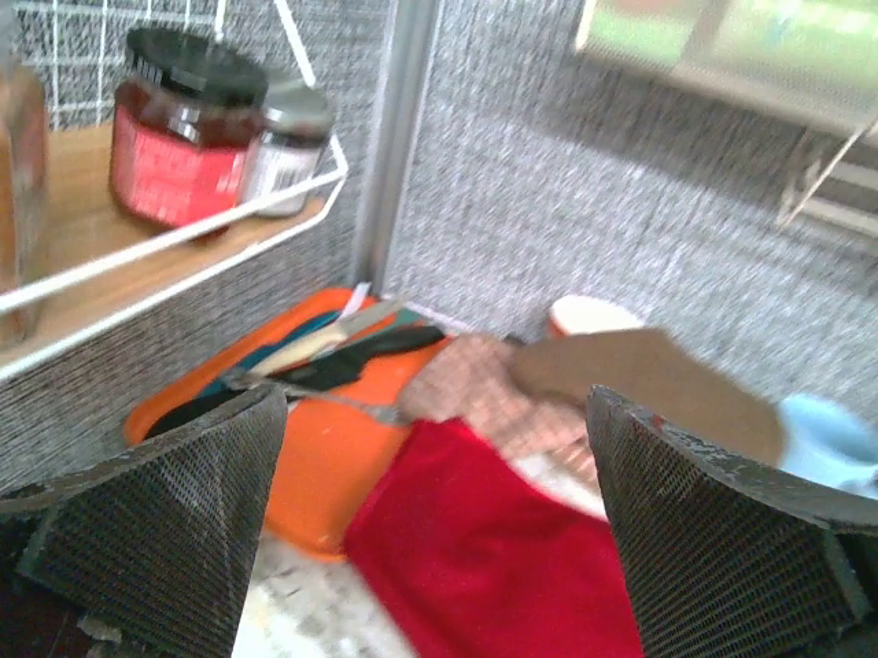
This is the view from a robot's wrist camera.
Operator: Determine how far the end effector tips are from the knife near 299,350. (in metres)
Robot: About 0.395 m
Operator: What distance is the orange tray near 336,451 from the robot's fingertips? (in metres)
Robot: About 0.315 m
Operator: Give the distance from the end effector fingertips to the red cloth near 486,569. (in metres)
Robot: About 0.260 m
